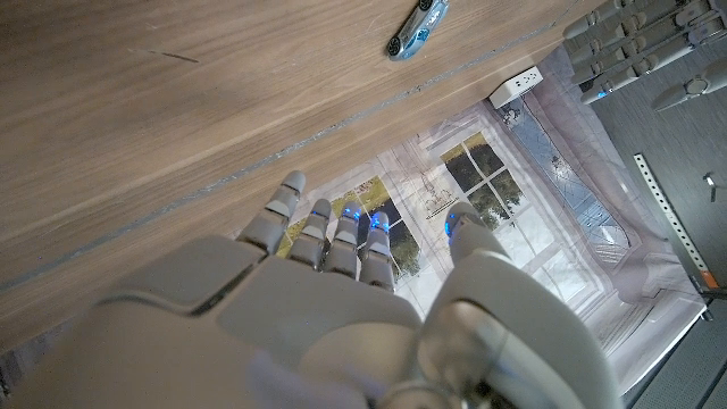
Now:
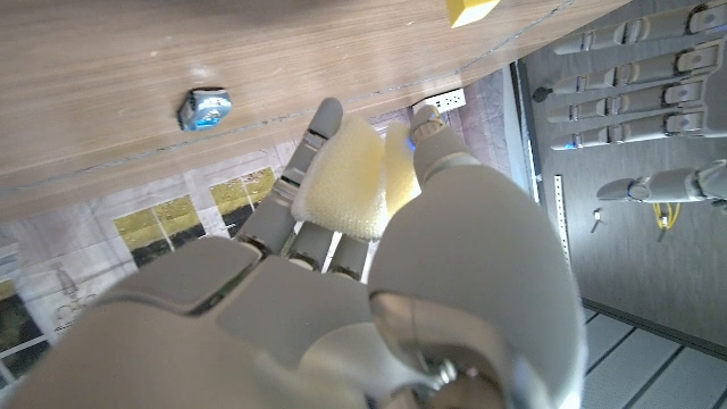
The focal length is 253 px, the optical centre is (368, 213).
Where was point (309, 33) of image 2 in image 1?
out of view
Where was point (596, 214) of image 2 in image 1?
[708, 179]
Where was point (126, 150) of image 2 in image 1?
[320, 117]
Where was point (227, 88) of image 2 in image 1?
out of view
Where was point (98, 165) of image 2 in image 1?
[289, 145]
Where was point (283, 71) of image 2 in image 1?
out of view
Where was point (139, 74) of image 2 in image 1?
out of view
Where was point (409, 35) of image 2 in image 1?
out of view
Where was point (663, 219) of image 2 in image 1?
out of view
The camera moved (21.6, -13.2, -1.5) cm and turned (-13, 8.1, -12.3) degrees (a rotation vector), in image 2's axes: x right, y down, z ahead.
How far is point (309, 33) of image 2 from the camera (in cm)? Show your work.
Same point in image 1: out of view, so can't triangulate
Depth by eye ≈ 18.8 cm
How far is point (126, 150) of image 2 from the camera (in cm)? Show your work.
Same point in image 1: (320, 117)
Lens distortion: small, but non-square pixels can throw off triangulation
Depth by eye ≈ 30.1 cm
